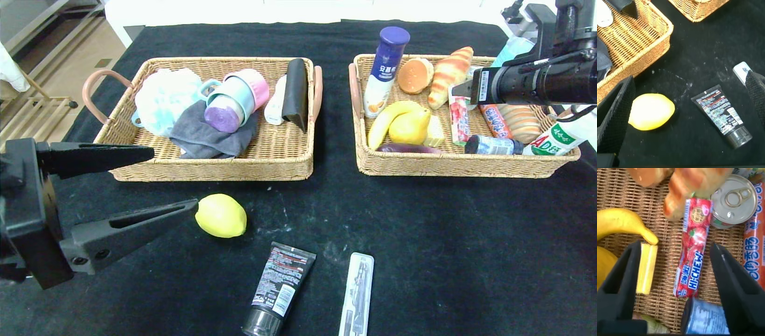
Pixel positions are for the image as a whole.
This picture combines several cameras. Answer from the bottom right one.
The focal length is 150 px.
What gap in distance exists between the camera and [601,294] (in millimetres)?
77

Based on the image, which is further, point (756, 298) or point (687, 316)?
point (687, 316)

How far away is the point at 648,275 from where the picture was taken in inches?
7.55

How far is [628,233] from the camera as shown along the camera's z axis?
20.3cm

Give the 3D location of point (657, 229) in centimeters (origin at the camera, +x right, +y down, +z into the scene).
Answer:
(-3.5, -3.3, 22.7)

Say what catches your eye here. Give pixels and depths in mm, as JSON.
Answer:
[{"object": "snack pack", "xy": [692, 248], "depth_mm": 181}]

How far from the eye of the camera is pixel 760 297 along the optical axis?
0.090 m

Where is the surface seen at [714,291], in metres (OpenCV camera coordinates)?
(0.048, 0.057, 0.226)

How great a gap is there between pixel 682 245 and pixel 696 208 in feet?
0.152

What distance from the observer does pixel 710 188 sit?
0.601 ft

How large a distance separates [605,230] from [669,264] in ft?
0.329

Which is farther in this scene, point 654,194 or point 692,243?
point 654,194

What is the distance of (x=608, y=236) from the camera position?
0.217m

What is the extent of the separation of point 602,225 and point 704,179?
0.135 m

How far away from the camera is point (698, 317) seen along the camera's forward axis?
0.170 m

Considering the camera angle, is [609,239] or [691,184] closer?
[691,184]

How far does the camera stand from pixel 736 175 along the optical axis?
20.0 centimetres

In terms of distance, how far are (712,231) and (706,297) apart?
3.85 inches
